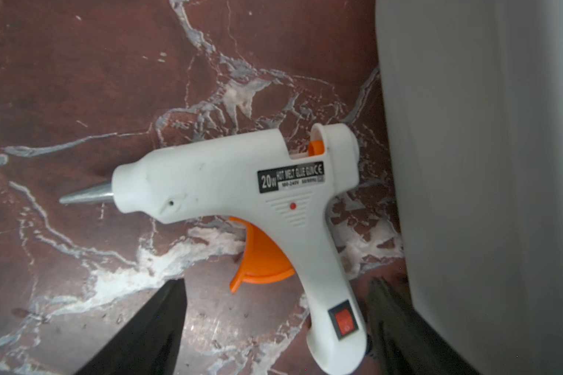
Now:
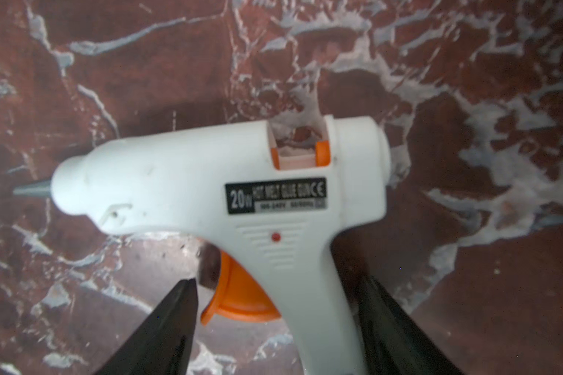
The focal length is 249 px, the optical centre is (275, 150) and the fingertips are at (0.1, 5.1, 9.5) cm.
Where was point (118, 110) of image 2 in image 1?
[49, 202]
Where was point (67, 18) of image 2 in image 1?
[5, 127]
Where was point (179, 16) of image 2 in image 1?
[111, 131]
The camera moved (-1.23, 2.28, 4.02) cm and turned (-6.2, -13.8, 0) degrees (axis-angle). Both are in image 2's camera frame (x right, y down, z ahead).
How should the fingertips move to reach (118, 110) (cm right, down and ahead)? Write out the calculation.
Same point in image 1: (49, 202)
Lens distortion: small, but non-square pixels can throw off triangulation
Depth by eye ≈ 9.6 cm
Right of the camera = (x - centre x) · depth / focal length = (118 - 275) · 9.6 / 249 = -6.1 cm
Down from the camera = (y - centre y) · depth / focal length = (110 - 150) · 9.6 / 249 = -1.5 cm
From the fingertips = (right, down, depth) - fingertips = (-6.1, -1.5, 9.6) - (0.1, 5.1, 9.5) = (-6.2, -6.6, 0.1) cm
Between the fingers? no
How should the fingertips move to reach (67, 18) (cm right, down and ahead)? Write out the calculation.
Same point in image 1: (5, 127)
Lens distortion: small
Without the rotation = (5, 127) rotated by (6.2, 13.8, 0) degrees = (108, 106)
Parallax in y = 106 - 18 = 88 px
Pixels from centre = 106 - 150 = -44 px
Depth = (focal length · move down - pixels from centre · move ahead) / parallax = (249 · 2.28 - (-44) · 4.02) / 88 = (567.72 - (-176.88)) / 88 = 744.6 / 88 = 8.5 cm
Right of the camera ≈ -7.1 cm
Down from the camera ≈ -4.2 cm
From the fingertips = (right, down, depth) - fingertips = (-7.1, -4.2, 8.5) - (0.1, 5.1, 9.5) = (-7.2, -9.3, -1.0) cm
Between the fingers? no
